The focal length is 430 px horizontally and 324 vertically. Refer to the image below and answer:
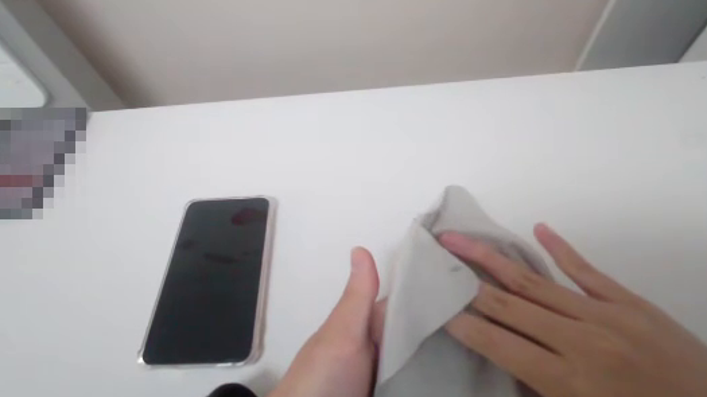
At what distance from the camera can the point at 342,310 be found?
0.232 m

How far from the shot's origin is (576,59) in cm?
83.8

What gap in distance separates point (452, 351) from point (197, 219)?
0.215m

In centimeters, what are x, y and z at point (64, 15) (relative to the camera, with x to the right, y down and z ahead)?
(-48.9, -40.3, 62.3)

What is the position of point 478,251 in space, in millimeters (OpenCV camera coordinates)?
(66, 34, 247)

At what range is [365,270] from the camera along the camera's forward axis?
0.794 ft

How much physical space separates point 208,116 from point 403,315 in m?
0.324

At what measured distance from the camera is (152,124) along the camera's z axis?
43.8 cm

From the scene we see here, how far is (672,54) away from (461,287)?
778mm

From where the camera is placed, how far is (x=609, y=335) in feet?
0.737

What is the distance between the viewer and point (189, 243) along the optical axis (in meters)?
0.336

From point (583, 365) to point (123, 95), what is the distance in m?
0.882

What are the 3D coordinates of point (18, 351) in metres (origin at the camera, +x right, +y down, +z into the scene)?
(-0.209, 0.122, 0.297)

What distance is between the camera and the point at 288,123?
0.421 metres

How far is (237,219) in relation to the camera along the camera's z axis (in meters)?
0.345

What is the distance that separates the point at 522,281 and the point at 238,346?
6.89 inches

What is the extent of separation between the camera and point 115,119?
0.445 metres
